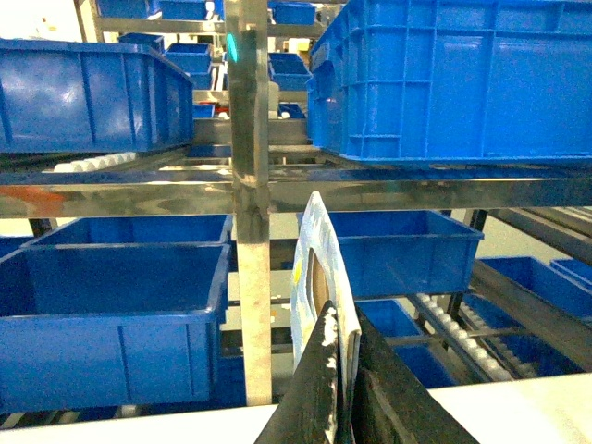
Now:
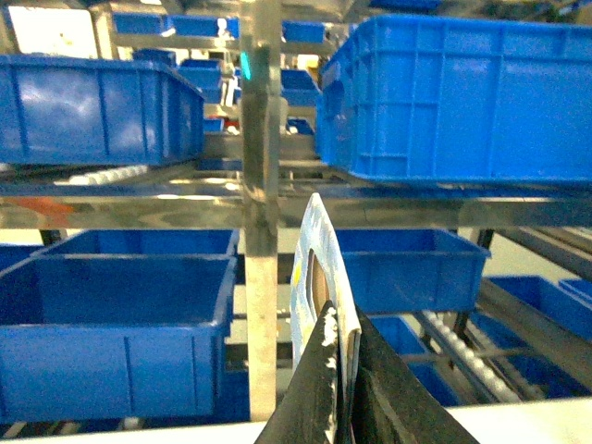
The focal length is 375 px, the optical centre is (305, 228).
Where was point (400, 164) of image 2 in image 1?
[392, 145]
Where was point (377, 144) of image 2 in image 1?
[368, 126]
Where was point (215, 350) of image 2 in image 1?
[210, 337]
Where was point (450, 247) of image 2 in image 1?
[442, 229]
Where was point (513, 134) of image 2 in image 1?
[506, 113]
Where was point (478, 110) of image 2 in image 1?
[470, 89]
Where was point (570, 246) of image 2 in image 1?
[561, 226]
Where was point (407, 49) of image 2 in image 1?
[398, 26]
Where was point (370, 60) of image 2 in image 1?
[360, 38]
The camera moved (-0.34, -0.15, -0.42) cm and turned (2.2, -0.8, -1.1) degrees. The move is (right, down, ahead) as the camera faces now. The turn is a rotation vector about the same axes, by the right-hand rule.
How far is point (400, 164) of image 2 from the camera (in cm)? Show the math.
Same point in image 1: (392, 145)
Lens distortion: small
Without the rotation = (392, 145) rotated by (-2.2, 0.8, 1.1) degrees = (398, 161)
Parallax in y = 161 − 164 = -3 px, too small to triangulate
Depth by eye ≈ 39.9 cm
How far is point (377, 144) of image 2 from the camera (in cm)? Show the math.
Same point in image 1: (368, 126)
Lens distortion: small
Without the rotation = (368, 126) rotated by (-2.2, 0.8, 1.1) degrees = (375, 142)
Parallax in x = 375 − 377 = -2 px, too small to triangulate
Depth by eye ≈ 39.6 cm
